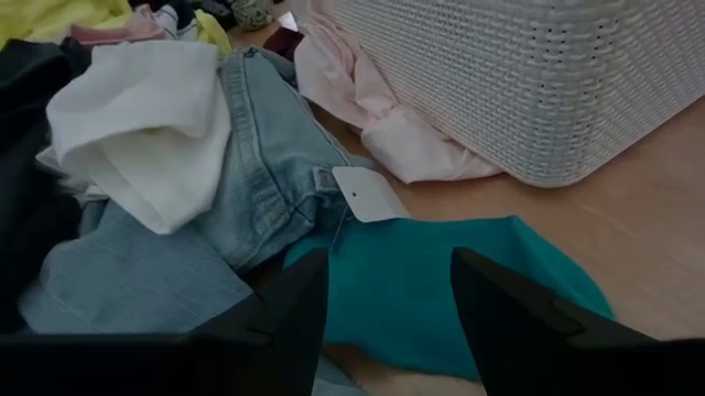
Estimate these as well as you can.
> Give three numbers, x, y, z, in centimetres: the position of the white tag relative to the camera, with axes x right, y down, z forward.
(1.1, 0.2, 19.0)
